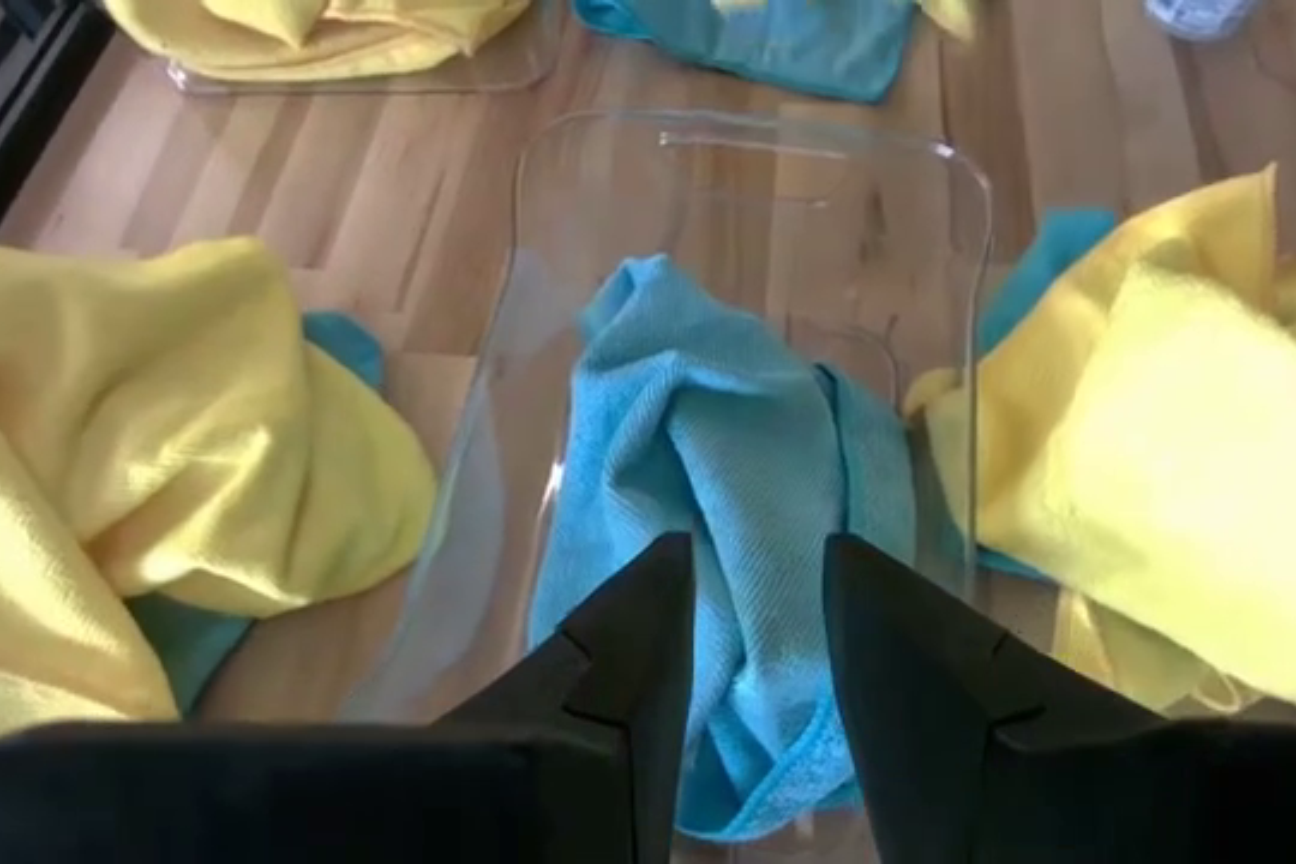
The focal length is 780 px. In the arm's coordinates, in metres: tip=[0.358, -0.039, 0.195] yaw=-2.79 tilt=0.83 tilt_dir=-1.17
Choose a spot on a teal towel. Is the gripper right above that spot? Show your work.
Teal towel: at (735, 447)
Where the gripper would land: (755, 722)
Gap right in the picture ≈ -0.004 m
Gap up in the picture ≈ 0.091 m
Picture right, in the arm's axes = (cos(yaw), sin(yaw)) = (cos(-2.79), sin(-2.79)) = (-0.939, -0.344)
Picture up, in the arm's axes = (-sin(yaw), cos(yaw)) = (0.344, -0.939)
Move = gap right × picture right + gap up × picture up = -0.004 × (-0.939, -0.344) + 0.091 × (0.344, -0.939) = (0.035, -0.084) m
Goal = tip + move = (0.358, -0.039) + (0.035, -0.084) = (0.393, -0.123) m
Length of the move = √(0.035² + (-0.084)²) = 0.091 m
Lined up (within 0.02 m)? 0.091 ≥ 0.02, so no
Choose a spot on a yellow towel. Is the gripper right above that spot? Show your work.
Yellow towel: at (1222, 394)
Where the gripper would land: (755, 722)
Gap right in the picture ≈ 0.128 m
Gap up in the picture ≈ 0.073 m
Picture right, in the arm's axes = (cos(yaw), sin(yaw)) = (cos(-2.79), sin(-2.79)) = (-0.939, -0.344)
Picture up, in the arm's axes = (-sin(yaw), cos(yaw)) = (0.344, -0.939)
Move = gap right × picture right + gap up × picture up = 0.128 × (-0.939, -0.344) + 0.073 × (0.344, -0.939) = (-0.095, -0.113) m
Goal = tip + move = (0.358, -0.039) + (-0.095, -0.113) = (0.263, -0.152) m
Length of the move = √((-0.095)² + (-0.113)²) = 0.148 m
Lined up (within 0.02 m)? 0.148 ≥ 0.02, so no
